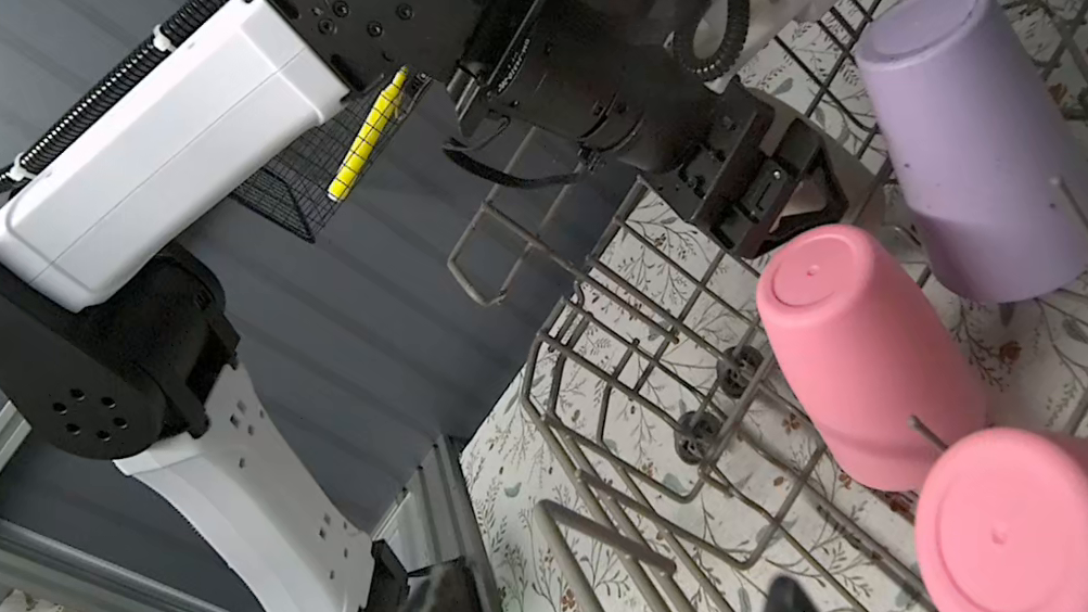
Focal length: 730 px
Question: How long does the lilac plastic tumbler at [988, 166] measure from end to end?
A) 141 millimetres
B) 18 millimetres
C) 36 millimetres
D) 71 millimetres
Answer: A) 141 millimetres

